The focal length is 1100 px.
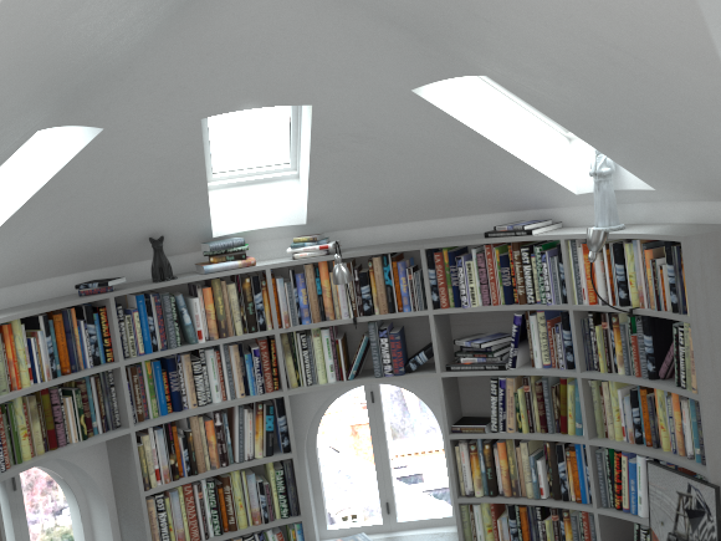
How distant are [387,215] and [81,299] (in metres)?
1.88

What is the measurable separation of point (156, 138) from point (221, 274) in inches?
46.5

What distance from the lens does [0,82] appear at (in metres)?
3.13

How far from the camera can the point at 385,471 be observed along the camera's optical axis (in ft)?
23.6

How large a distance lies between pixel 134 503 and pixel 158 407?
55cm

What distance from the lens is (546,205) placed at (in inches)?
251

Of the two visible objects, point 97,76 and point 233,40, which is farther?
point 233,40

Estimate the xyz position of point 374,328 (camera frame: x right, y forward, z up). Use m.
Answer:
(0.09, 6.64, -0.35)

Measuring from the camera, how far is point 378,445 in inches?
282

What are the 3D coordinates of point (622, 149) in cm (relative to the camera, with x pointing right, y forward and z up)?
(126, 523, 58)

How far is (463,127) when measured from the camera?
5700 millimetres

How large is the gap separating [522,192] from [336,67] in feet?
4.88

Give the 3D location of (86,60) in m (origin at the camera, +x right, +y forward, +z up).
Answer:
(-0.98, 3.97, 0.75)

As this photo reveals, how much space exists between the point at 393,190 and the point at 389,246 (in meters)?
0.36

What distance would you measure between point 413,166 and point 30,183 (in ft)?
6.79

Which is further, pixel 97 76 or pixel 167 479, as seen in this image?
pixel 167 479

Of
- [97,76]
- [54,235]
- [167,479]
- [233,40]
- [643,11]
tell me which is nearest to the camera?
[643,11]

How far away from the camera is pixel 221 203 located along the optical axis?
6.71m

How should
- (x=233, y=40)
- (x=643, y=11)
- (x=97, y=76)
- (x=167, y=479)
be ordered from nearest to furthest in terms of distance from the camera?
(x=643, y=11) → (x=97, y=76) → (x=233, y=40) → (x=167, y=479)

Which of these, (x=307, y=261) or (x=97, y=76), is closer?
(x=97, y=76)

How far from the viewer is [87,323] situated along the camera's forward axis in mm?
6202

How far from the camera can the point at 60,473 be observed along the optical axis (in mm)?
6541

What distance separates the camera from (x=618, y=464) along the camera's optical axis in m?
5.98
